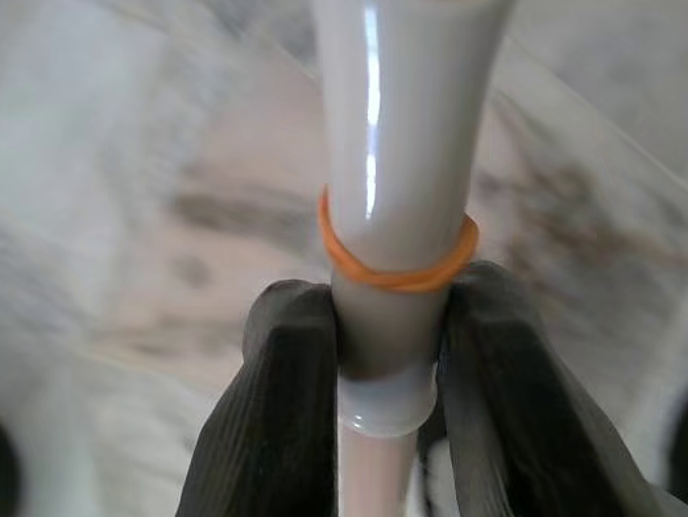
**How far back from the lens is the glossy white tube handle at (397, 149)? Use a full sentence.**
The glossy white tube handle at (397, 149) sits about 0.064 meters away.

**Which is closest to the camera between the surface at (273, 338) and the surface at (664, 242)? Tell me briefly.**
The surface at (273, 338), I think.

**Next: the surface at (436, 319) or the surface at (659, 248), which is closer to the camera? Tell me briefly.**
The surface at (436, 319), I think.

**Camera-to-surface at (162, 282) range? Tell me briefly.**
Somewhere near 0.659 meters.

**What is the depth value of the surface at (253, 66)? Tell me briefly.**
Roughly 0.674 meters.

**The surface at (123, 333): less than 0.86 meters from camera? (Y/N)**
Y

